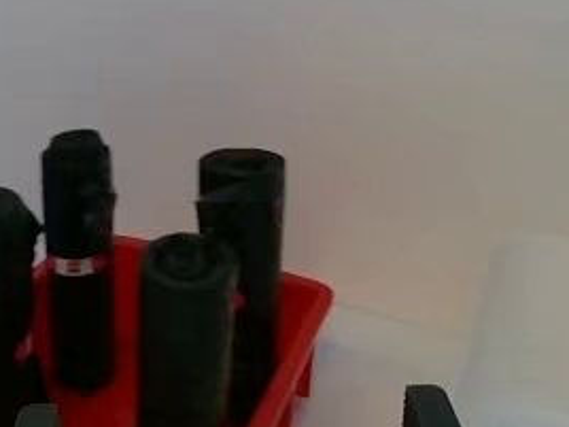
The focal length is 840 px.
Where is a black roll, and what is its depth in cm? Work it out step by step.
Pixel: (185, 266)
Edges: (139, 391), (226, 397)
Span in the image = sqrt((226 - 139)**2 + (397 - 391)**2) = 87 px
Actual span ~ 3.7 cm
Depth = focal length * actual span / span in the image = 840 * 3.7 / 87 = 35.7 cm
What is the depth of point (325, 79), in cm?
56.6
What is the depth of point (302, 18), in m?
0.557
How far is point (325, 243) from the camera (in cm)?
61.0
